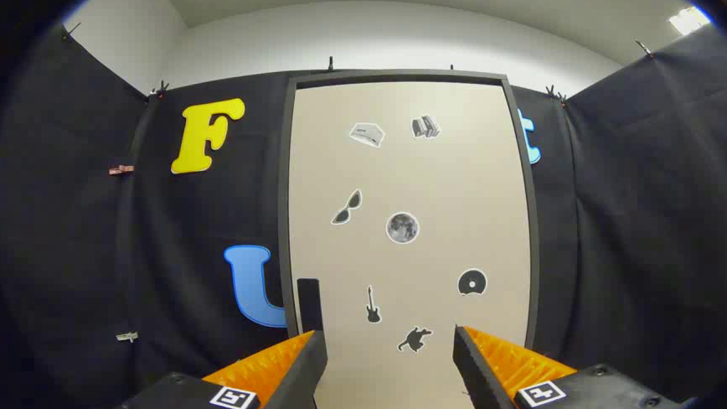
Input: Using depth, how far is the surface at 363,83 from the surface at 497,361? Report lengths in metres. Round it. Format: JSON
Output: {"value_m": 0.45}
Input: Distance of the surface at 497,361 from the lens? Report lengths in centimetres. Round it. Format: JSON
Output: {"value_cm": 9}
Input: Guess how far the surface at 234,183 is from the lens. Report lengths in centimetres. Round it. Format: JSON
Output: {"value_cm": 84}
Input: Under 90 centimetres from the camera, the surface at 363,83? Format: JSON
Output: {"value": true}
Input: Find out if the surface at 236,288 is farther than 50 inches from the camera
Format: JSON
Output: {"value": false}
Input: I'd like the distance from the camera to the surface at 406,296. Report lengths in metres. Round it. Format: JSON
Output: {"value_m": 0.35}
